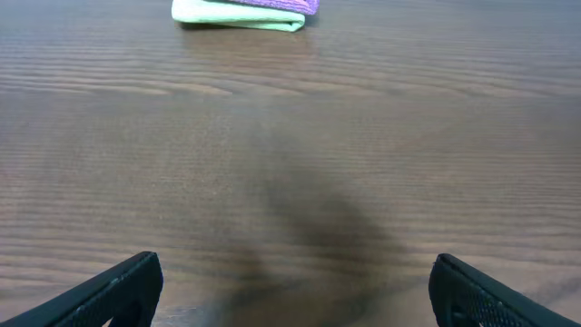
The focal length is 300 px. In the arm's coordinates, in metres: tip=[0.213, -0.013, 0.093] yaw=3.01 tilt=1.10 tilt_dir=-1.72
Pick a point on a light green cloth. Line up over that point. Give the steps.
Light green cloth: at (224, 17)
Spot straight below the gripper: (282, 321)
Error right in the picture ≈ -0.079 m
Error up in the picture ≈ 0.317 m
Picture right, in the arm's axes = (cos(yaw), sin(yaw)) = (cos(3.01), sin(3.01)) = (-0.991, 0.131)
Picture up, in the arm's axes = (-sin(yaw), cos(yaw)) = (-0.131, -0.991)
Move = error right × picture right + error up × picture up = -0.079 × (-0.991, 0.131) + 0.317 × (-0.131, -0.991) = (0.037, -0.324) m
New position = tip + move = (0.213, -0.013) + (0.037, -0.324) = (0.250, -0.337) m
Distance to move = √(0.037² + (-0.324)²) = 0.326 m
Lined up before the move (within 0.02 m)? 0.326 ≥ 0.02, so no
